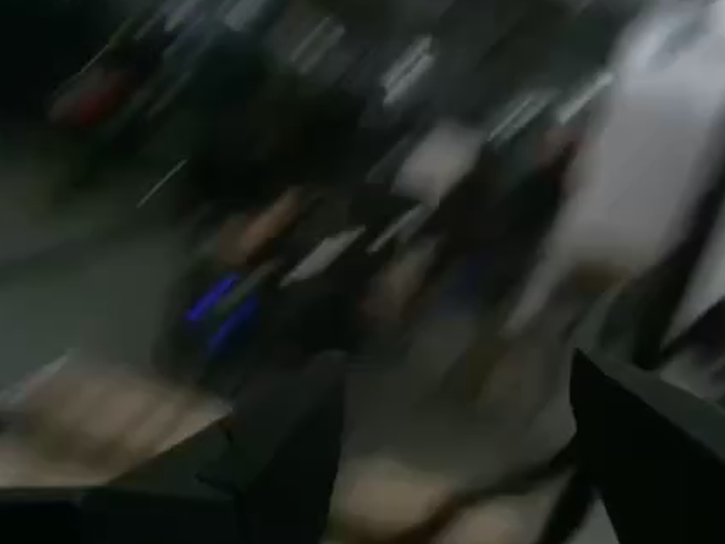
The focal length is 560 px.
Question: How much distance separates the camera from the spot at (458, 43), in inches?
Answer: About 105.5 inches.

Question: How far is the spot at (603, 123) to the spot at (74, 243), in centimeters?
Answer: About 252.5 centimeters.

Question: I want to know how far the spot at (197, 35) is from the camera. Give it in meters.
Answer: About 2.919 meters.

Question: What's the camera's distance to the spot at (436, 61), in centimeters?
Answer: About 270.4 centimeters.

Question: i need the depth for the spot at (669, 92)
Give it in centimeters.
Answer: About 231.1 centimeters.

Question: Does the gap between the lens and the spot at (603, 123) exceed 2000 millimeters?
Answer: Yes.

